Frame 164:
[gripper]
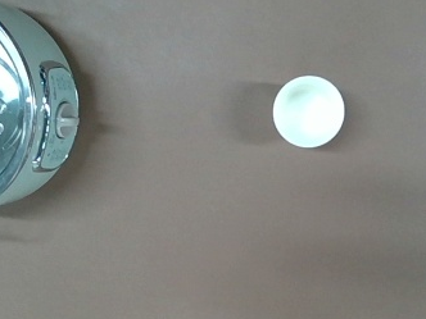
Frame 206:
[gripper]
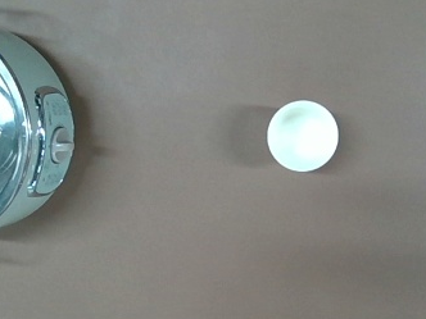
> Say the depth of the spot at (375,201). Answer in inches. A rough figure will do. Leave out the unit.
24
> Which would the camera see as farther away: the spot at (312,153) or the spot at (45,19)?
spot at (45,19)
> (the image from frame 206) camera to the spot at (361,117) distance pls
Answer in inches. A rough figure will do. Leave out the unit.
24
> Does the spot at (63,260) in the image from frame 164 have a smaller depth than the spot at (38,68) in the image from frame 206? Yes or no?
no
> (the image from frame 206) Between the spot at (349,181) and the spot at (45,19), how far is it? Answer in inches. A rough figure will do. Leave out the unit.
17
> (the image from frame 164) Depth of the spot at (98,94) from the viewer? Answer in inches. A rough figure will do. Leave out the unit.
25
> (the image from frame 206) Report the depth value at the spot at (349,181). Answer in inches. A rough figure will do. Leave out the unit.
24
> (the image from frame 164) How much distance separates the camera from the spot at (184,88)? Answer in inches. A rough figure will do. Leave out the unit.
25
